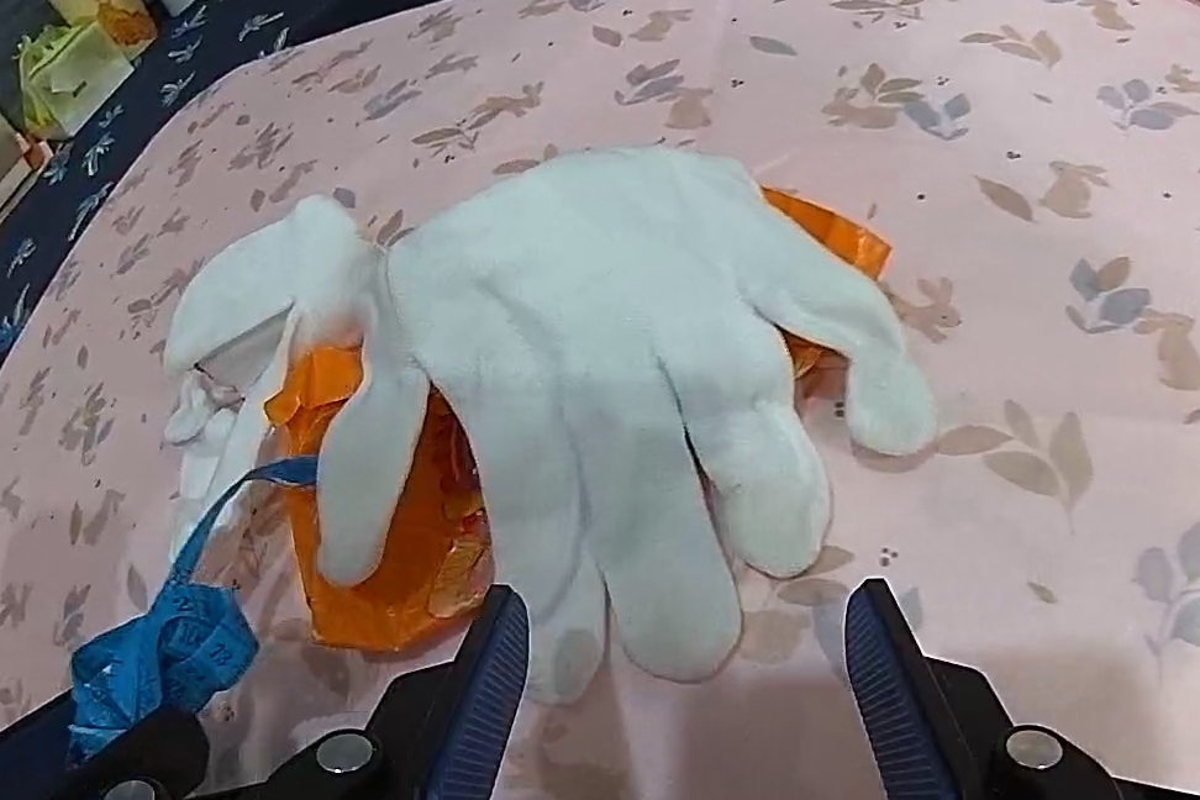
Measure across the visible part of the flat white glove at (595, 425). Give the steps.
Actual size ≈ 8.9 cm
Opposite edges: (399, 241), (718, 541)
Apparent size = √((718 − 399)² + (541 − 241)²) = 438 px
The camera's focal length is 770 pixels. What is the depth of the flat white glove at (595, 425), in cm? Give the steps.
Distance = focal length × actual size ÷ apparent size = 770 × 8.9 ÷ 438 = 15.6 cm
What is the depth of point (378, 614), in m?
0.150
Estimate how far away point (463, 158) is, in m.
0.248
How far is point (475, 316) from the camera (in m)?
0.146
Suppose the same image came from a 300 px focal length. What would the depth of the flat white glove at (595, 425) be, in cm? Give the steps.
Distance = focal length × actual size ÷ apparent size = 300 × 8.9 ÷ 438 = 6.1 cm
